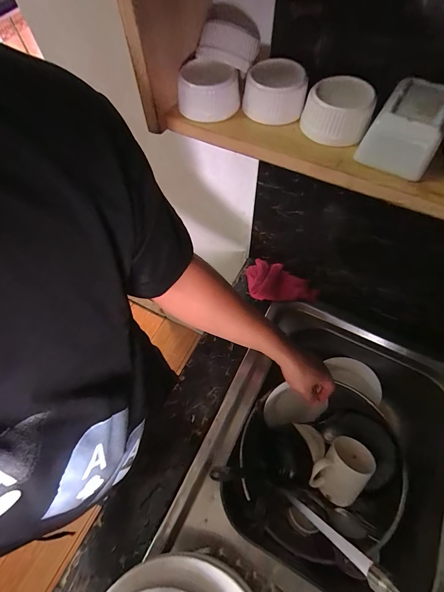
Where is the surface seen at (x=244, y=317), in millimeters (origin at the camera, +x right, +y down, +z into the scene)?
(34, 34, 451)

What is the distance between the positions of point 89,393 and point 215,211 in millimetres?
449

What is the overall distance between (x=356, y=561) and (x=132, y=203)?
665mm

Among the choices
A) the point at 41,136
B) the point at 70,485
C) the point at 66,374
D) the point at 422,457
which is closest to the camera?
the point at 41,136

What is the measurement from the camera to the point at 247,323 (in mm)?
452

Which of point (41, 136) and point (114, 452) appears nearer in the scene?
point (41, 136)

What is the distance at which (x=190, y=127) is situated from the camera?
1.064 feet

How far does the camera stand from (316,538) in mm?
516

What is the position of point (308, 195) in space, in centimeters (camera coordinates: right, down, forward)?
(13.1, -15.3, 44.2)

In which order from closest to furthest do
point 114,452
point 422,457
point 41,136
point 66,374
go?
point 41,136
point 66,374
point 114,452
point 422,457

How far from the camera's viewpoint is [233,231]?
646 millimetres

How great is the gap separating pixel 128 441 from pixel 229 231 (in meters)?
0.458

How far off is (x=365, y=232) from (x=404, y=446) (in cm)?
41.7

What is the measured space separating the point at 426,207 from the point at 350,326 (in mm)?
348

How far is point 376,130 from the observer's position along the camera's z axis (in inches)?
10.44

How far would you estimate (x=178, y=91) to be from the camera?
1.011 ft

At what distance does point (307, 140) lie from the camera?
0.301 metres

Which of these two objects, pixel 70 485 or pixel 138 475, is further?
pixel 138 475

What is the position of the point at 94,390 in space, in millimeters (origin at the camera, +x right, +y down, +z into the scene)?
(-130, 96, 294)

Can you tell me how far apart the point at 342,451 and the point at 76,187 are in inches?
24.19

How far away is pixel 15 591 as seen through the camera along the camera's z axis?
93.2 centimetres

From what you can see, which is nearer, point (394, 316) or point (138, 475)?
point (138, 475)

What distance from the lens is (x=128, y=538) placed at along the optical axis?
43.8 cm
